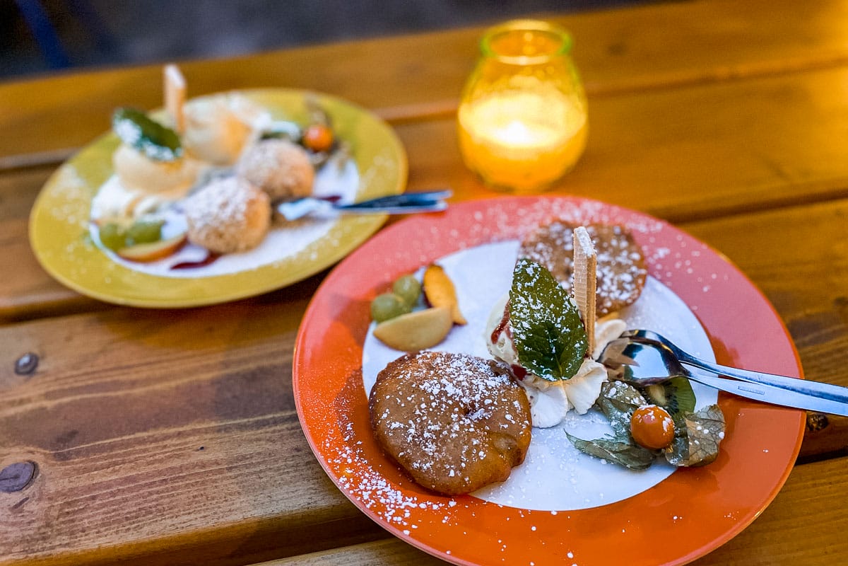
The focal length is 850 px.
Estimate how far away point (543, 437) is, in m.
0.43
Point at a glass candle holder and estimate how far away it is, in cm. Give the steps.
Position in the image: (523, 107)
Endpoints: (514, 191), (530, 20)
Span in pixels = √((530 − 514)² + (191 − 20)²) = 172 px
True span ≈ 12.0 cm
Distance from the camera = focal length × true span / span in pixels = 850 × 12.0 / 172 = 59.3 cm
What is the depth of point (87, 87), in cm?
78.1
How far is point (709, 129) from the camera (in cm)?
65.8
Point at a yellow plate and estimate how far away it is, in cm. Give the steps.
Position in the image: (160, 290)
Endpoints: (37, 257), (406, 170)
Span in pixels = √((406 − 37)² + (257 − 170)²) = 379 px
True span ≈ 25.6 cm
Distance from the camera = focal length × true span / span in pixels = 850 × 25.6 / 379 = 57.4 cm
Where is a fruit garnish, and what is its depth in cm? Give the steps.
Position in the image: (641, 449)
Endpoints: (567, 434), (721, 441)
Span in pixels = √((721 − 567)² + (441 − 434)²) = 154 px
True span ≈ 7.5 cm
Distance from the camera = focal length × true span / span in pixels = 850 × 7.5 / 154 = 41.4 cm
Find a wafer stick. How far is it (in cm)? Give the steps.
Position in the image: (586, 280)
Endpoints: (581, 226), (589, 354)
Span in pixels = √((589 − 581)² + (354 − 226)²) = 128 px
True span ≈ 6.4 cm
Distance from the camera = focal length × true span / span in pixels = 850 × 6.4 / 128 = 42.5 cm
